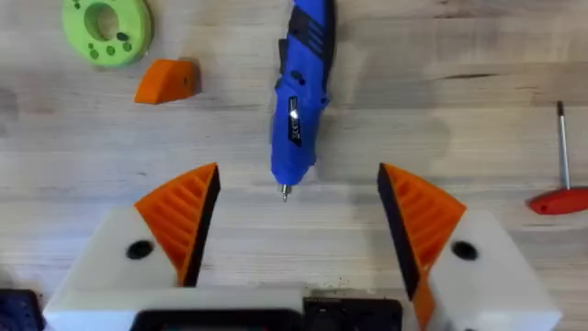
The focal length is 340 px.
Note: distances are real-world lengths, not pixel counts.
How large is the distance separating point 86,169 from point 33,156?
6.8 cm

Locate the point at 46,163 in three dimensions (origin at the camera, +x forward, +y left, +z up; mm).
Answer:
(414, 310, -4)

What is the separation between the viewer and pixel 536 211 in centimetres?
37.9

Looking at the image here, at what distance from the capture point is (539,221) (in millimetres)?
392

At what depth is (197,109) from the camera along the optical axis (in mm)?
384

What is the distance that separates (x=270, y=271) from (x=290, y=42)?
28.1cm

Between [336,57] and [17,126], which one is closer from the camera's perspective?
[336,57]

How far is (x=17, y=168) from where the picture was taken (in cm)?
41.9

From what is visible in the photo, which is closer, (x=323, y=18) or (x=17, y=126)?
(x=323, y=18)

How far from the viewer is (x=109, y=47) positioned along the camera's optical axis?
1.164 feet

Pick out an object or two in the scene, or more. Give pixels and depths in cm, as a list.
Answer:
- screwdriver (299, 101): 33.3 cm

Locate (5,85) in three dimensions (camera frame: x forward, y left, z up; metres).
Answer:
(0.391, 0.340, 0.086)

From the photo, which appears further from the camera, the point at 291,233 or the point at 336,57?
the point at 291,233

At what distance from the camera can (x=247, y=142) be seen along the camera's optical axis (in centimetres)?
39.1

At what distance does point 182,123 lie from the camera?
389 millimetres

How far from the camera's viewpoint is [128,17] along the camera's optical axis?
0.34 meters

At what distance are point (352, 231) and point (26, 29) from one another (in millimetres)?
437

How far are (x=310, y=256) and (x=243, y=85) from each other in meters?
0.23
